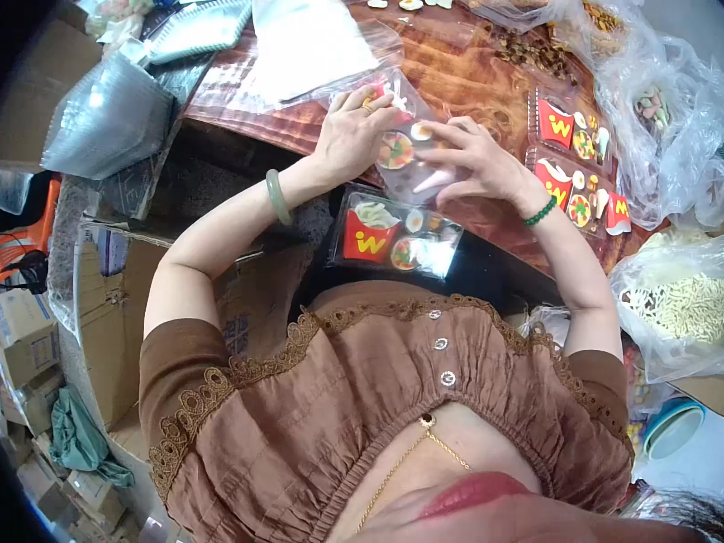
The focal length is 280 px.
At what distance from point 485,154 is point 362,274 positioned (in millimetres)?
254

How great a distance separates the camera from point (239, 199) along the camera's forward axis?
0.953 feet

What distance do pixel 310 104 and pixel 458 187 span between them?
245 mm

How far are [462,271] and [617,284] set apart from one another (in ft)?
1.132

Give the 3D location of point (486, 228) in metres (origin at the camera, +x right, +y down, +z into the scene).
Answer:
(0.182, -0.065, 0.377)

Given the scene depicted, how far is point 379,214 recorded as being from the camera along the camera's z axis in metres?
0.403

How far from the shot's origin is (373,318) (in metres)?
0.232

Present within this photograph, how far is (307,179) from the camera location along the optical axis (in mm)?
296

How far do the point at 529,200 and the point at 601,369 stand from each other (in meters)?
0.225

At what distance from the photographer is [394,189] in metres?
0.362

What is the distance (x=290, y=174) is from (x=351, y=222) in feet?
0.418

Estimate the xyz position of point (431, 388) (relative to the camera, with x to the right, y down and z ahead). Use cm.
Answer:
(5.0, 8.6, 18.7)

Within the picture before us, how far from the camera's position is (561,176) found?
0.337 m

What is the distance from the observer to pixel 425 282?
1.540 feet

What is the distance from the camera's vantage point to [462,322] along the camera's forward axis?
8.69 inches

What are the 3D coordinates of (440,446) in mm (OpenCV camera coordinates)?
(49, 117, 153)

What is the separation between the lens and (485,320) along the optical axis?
8.88 inches
